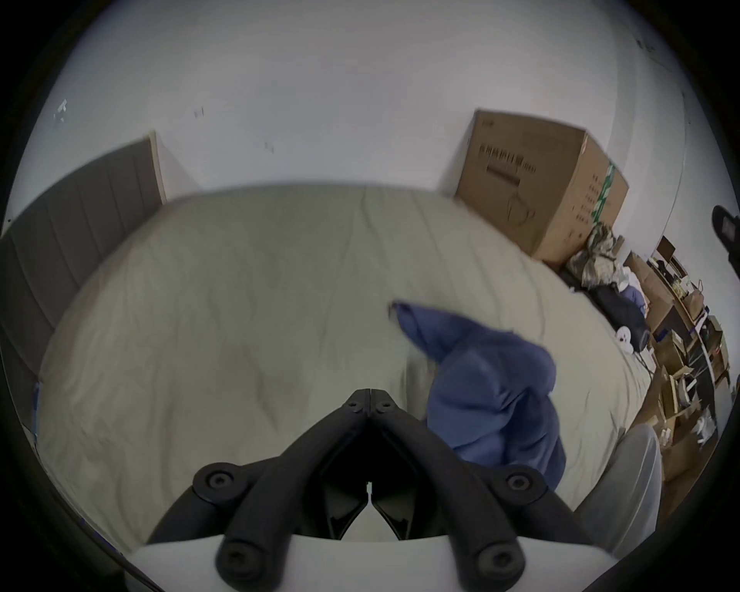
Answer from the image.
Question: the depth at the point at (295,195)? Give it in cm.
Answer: 69.7 cm

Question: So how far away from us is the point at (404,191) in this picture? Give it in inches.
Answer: 34.6 in

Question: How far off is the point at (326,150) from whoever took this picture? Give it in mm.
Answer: 790 mm

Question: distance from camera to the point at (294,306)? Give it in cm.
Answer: 32.2 cm

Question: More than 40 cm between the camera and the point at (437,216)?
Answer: yes

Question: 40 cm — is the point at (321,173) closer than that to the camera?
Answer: no

